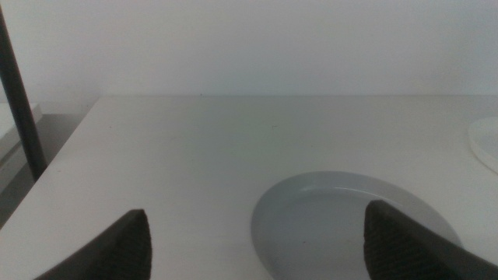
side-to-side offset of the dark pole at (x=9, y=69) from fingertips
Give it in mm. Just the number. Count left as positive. 246
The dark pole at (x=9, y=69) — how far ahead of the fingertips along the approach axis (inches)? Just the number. 10.4
